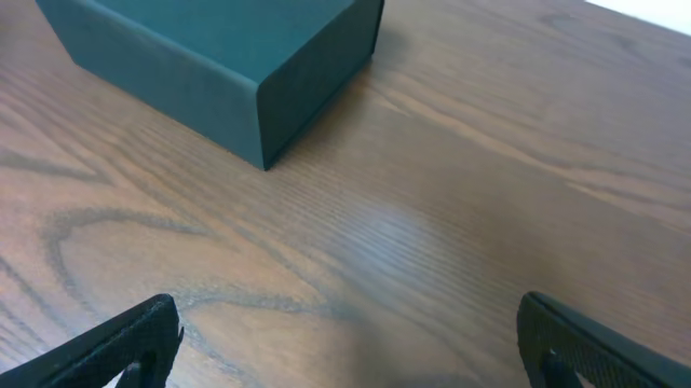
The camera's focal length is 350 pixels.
1. What is the projected distance from the fingertips to the box near column 184, row 92 along the approach direction? Use centimetres. Answer in JSON.
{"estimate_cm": 17.2}
2. How far vertically does the box near column 184, row 92 sit from the gripper's forward line, in the gripper's own frame? Use centimetres. Answer in JSON. Use signs: + is down.
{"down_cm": -3.5}
3. how far left-right is the box near column 184, row 92 relative to the hand
Use centimetres. Answer in JSON. Count right as positive.
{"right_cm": -10.9}
